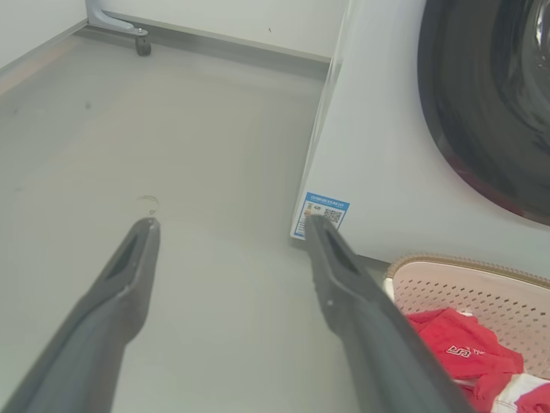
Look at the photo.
Tell me how far into the scene the spot at x=507, y=79 sits, measured from the camera. Give it in centimetres. Use a full sentence.
Answer: The estimated depth of the spot at x=507, y=79 from the camera is 37.9cm.
The spot at x=430, y=257 vs the spot at x=401, y=70: is the first one farther from the camera?
Answer: yes
Which of the spot at x=404, y=217 and the spot at x=121, y=191 is the camera farther from? Use a full sentence.
Answer: Depth comparison of the spot at x=404, y=217 and the spot at x=121, y=191: the farther is the spot at x=121, y=191.
what's the real distance the spot at x=401, y=70 to the spot at x=121, y=191
Give it in centimetres. Use a full sentence.
Answer: The distance from the spot at x=401, y=70 to the spot at x=121, y=191 is 55.2cm.
What's the depth of the spot at x=181, y=149 in this frame, in centimetres? Use a full sentence.
Answer: The depth at the spot at x=181, y=149 is 82.3cm.
At what distance from the camera does the spot at x=459, y=360 appear, in centimetres? Use a full sentence.
Answer: The estimated depth of the spot at x=459, y=360 from the camera is 48.9cm.
